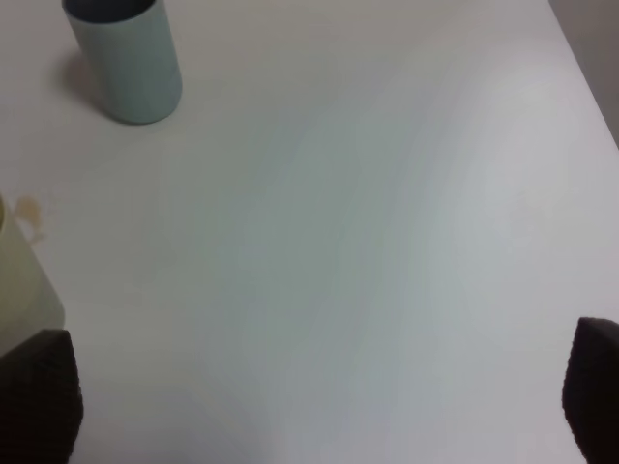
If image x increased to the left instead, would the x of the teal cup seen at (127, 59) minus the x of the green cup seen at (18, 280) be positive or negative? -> negative
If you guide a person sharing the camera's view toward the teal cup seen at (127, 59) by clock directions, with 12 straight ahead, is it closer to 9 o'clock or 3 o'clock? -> 9 o'clock
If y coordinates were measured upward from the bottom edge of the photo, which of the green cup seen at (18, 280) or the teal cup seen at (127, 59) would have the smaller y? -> the green cup
